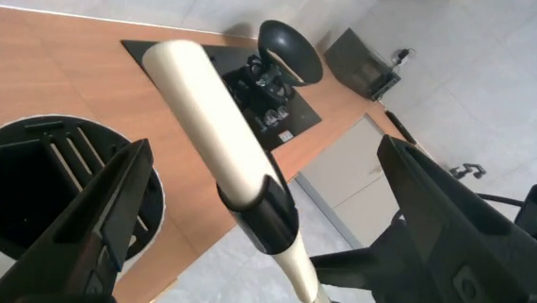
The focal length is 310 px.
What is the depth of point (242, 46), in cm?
114.1
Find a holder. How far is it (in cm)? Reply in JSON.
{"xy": [0, 176], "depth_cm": 20.7}
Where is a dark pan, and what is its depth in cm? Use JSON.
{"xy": [291, 49], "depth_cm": 113.9}
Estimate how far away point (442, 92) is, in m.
1.847
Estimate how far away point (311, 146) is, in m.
1.014
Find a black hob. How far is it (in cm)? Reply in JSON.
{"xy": [225, 64], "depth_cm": 97.0}
